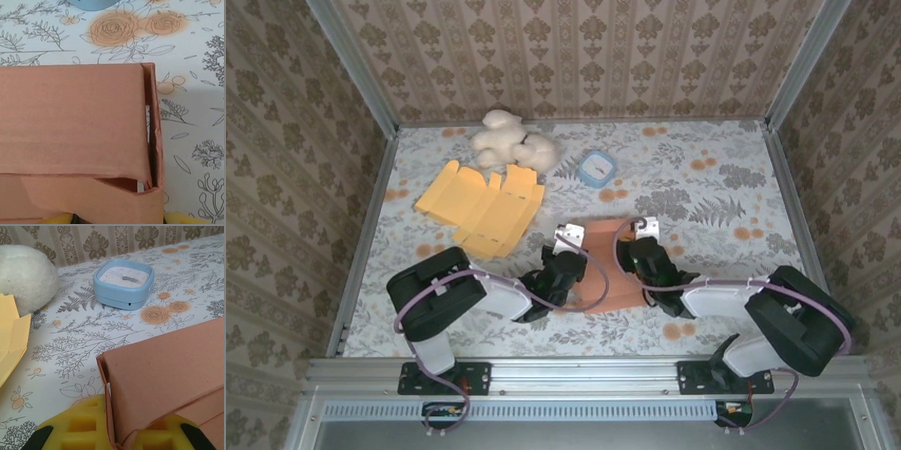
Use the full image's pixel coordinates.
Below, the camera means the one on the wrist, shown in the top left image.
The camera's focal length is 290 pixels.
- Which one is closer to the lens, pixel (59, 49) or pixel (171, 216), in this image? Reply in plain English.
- From the camera's viewpoint, the closer of pixel (59, 49) and pixel (171, 216) is pixel (171, 216).
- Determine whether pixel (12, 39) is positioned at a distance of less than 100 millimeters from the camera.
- No
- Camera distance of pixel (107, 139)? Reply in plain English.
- Pixel (107, 139) sits 86 millimeters from the camera.
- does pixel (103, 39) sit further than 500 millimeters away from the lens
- No
